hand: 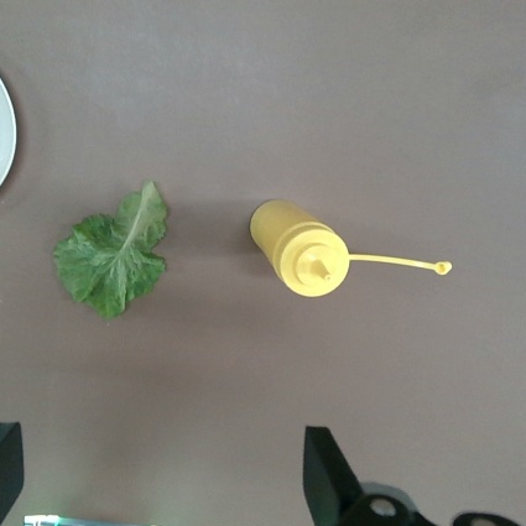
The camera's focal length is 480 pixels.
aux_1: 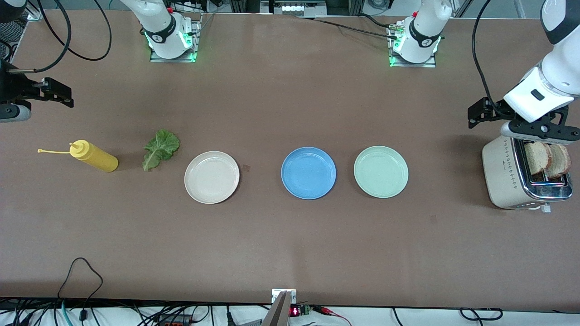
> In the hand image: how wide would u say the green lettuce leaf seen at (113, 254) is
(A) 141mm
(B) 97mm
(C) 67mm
(A)
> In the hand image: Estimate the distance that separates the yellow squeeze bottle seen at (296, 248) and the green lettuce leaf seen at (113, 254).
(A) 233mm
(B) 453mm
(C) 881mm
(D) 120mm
(A)
